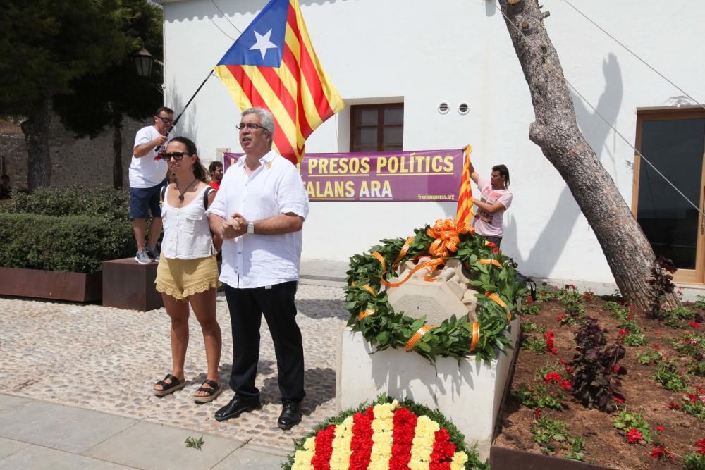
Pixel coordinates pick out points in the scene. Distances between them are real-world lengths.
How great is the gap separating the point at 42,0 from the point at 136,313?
10.9m

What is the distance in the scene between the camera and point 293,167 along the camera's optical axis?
341 centimetres

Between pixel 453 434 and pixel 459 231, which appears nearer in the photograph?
pixel 453 434

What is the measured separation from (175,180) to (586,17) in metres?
7.36

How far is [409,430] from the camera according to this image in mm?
2664

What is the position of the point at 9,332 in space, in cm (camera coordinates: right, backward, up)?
(-355, -544, -101)

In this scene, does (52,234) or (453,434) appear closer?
(453,434)

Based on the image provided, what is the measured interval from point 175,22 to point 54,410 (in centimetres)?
957

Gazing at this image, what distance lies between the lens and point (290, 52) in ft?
19.6

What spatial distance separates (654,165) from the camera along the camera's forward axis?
8484mm

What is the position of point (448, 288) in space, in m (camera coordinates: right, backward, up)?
(0.59, -3.19, -0.33)

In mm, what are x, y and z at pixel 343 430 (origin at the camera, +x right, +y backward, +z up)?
(-47, -2777, -1037)

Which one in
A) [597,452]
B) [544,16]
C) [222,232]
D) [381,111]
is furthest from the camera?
[381,111]

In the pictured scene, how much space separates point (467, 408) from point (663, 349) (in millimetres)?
2269

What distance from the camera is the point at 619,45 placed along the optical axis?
8234 millimetres

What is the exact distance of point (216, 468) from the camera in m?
2.86

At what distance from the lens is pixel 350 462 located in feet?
8.64

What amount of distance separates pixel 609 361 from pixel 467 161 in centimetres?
437

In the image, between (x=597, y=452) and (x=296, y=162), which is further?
(x=296, y=162)

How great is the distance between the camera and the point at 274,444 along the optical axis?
3166mm

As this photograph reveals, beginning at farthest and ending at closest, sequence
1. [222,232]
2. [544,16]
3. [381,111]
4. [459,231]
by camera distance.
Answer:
[381,111] > [544,16] > [459,231] > [222,232]

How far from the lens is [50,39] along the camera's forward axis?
46.5 feet

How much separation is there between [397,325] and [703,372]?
93.0 inches
